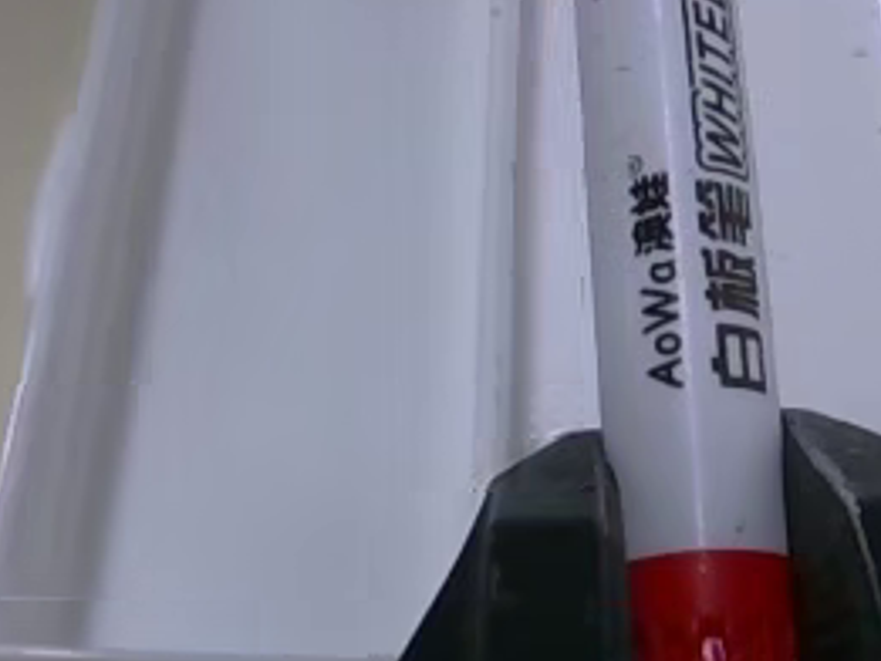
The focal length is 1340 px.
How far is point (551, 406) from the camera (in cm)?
13.5
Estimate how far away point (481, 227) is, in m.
0.142
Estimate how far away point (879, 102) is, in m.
0.153
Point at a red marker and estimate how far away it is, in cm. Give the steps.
Location: (666, 163)
Opposite edges: (595, 331), (766, 316)
Size in the image = √((766 - 595)² + (331 - 316)²) = 172 px
Actual size ≈ 1.2 cm
Distance from the camera = focal length · actual size / size in the image = 1340 · 1.2 / 172 = 9.3 cm
